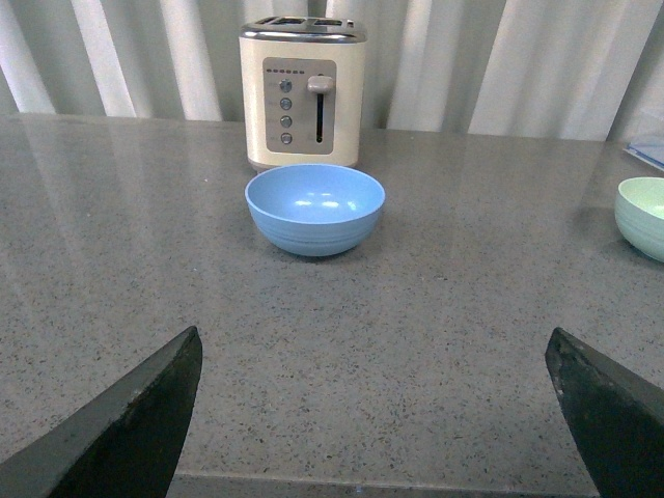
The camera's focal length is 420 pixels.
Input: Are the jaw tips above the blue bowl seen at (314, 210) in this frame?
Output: No.
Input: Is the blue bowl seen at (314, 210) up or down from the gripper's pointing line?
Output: Down.
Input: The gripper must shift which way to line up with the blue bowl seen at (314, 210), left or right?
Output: Left.
